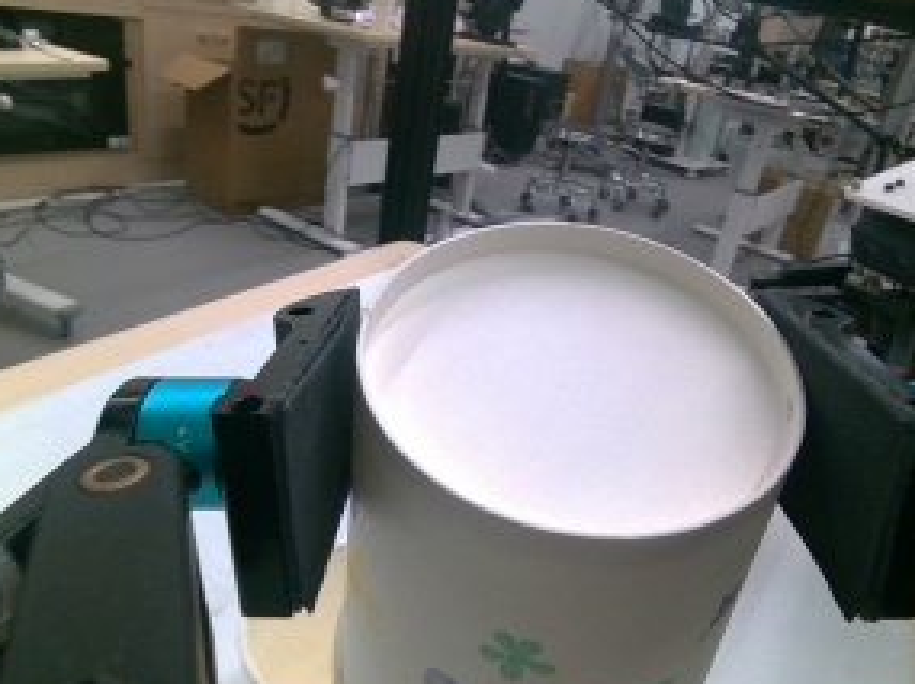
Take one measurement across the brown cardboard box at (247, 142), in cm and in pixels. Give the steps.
True span ≈ 65.0 cm
Edges: (247, 27), (247, 210)
Span in the image = 210 − 27 = 183 px
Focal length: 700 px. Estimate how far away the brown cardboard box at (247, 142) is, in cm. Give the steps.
Depth = focal length × true span ÷ span in the image = 700 × 65.0 ÷ 183 = 248.6 cm
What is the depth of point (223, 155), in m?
2.542
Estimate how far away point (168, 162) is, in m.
2.836
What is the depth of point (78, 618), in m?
0.050
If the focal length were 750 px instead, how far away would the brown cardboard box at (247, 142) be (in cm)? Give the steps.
Depth = focal length × true span ÷ span in the image = 750 × 65.0 ÷ 183 = 266.4 cm
